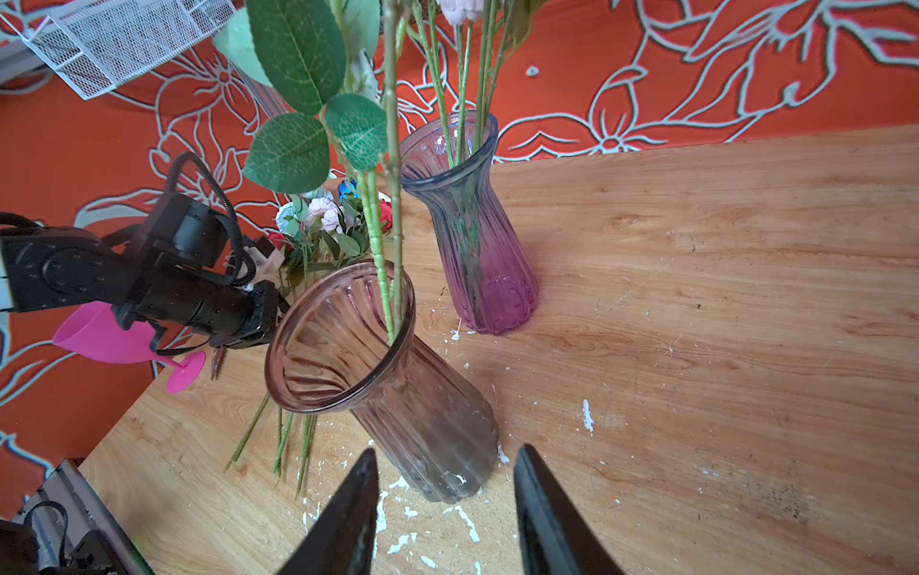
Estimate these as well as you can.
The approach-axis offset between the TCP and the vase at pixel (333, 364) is 0.111 m.
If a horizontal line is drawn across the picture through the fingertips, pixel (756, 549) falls below it.
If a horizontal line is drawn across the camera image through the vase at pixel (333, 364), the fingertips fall below it.
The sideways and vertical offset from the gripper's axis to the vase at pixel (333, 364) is 0.082 m left and 0.060 m down.
